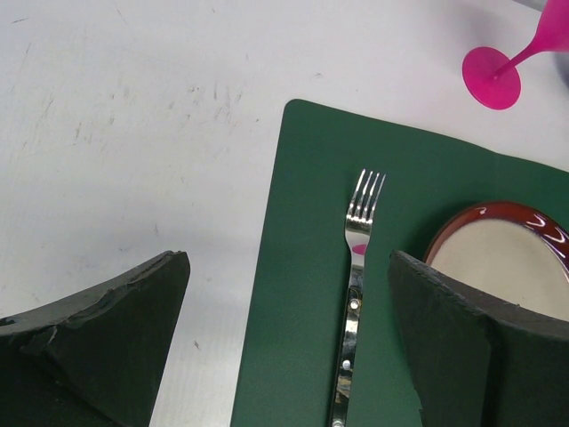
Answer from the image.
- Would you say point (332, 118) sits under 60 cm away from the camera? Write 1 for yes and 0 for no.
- 1
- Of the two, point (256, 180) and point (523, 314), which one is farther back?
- Point (256, 180)
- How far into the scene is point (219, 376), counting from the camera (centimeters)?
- Approx. 25.4 cm
